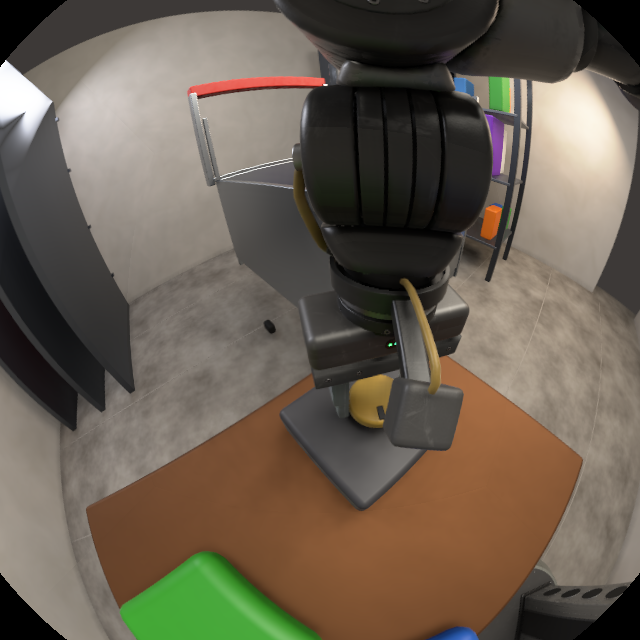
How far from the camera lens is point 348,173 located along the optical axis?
0.246ft

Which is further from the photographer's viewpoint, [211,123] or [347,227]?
[211,123]

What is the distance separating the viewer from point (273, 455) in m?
0.257

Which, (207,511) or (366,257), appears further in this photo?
(207,511)

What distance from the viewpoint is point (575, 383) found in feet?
3.040

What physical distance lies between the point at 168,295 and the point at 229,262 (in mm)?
717

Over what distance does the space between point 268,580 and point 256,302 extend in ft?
5.826

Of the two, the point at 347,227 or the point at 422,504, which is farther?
the point at 422,504

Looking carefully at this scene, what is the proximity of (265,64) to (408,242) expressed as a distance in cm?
313.9

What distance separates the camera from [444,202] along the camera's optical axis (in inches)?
2.97

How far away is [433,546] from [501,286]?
2.167 meters

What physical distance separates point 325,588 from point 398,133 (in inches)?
13.15

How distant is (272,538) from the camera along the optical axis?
0.182 m

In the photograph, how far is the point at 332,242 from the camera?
11.3cm

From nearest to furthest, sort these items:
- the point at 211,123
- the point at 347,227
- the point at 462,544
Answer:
the point at 347,227 < the point at 462,544 < the point at 211,123

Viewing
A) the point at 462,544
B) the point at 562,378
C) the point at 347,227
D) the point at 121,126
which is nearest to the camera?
the point at 347,227

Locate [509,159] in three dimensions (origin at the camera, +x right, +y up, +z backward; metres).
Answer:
(2.048, 1.735, -1.687)

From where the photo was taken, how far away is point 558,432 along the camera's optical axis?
2.525ft

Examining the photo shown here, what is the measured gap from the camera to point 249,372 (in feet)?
4.401

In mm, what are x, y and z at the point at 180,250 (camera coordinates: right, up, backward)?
(-1483, 739, -2255)

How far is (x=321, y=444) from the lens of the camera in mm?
219

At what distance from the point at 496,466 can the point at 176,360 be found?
5.643 ft

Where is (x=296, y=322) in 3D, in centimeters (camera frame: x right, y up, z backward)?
(-15.4, -1.6, -161.2)
